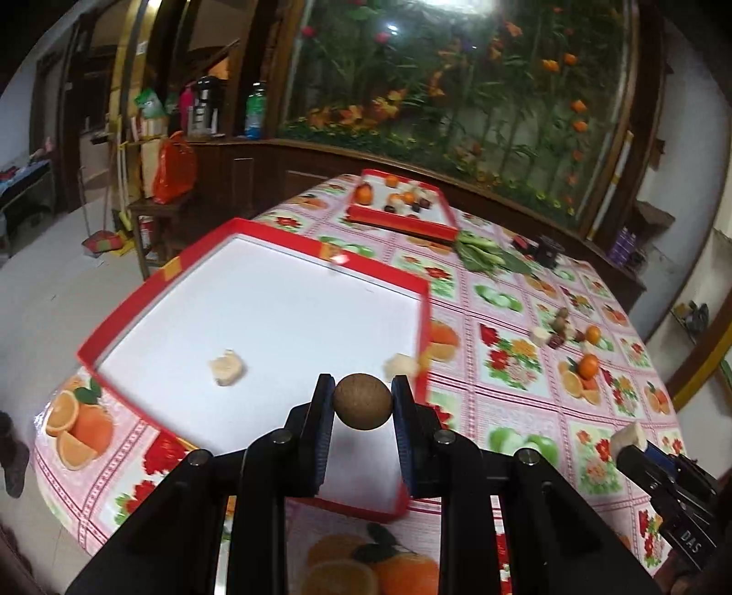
Along the viewing direction, how far away is the spot at pixel (509, 239)? Use cm. A rough figure will do. Leave out the unit. Answer: 63
Along the viewing direction, how far away is the spot at pixel (605, 321)? Use cm. A rough figure will do. Leave out the unit. Answer: 44
Along the viewing direction, how far away is the spot at pixel (521, 425)? Use cm. A rough figure will do. Leave out the unit. Answer: 22
Along the viewing direction, how far away is the spot at pixel (574, 431)? Use cm. A rough figure will do. Leave out the unit. Answer: 22
Along the viewing direction, how far away is the spot at pixel (514, 203)? Use cm. A rough figure will do. Leave out the unit. Answer: 122
Along the viewing direction, how far away is the spot at pixel (556, 248)? Use cm. A rough figure will do. Leave out the unit. Answer: 54
What is the depth value of the spot at pixel (467, 248)? Use cm. A rough figure will do. Leave out the unit. Answer: 50
I'd like to know the distance between the spot at pixel (605, 321) and the spot at pixel (509, 239). Use cm. A rough figure will do. Leave out the unit. Answer: 32
